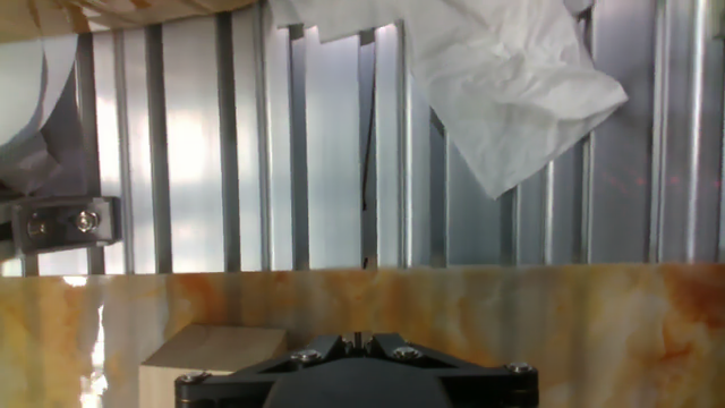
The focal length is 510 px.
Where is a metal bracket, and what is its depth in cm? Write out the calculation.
Pixel: (57, 222)
Edges: (65, 199), (69, 248)
Span in the image = √((69 - 65)² + (248 - 199)²) = 49 px
Real span ≈ 2.8 cm
Distance from the camera = focal length × real span / span in the image = 510 × 2.8 / 49 = 29.1 cm
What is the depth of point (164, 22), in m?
0.288
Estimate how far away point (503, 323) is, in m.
0.295
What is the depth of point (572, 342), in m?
0.295
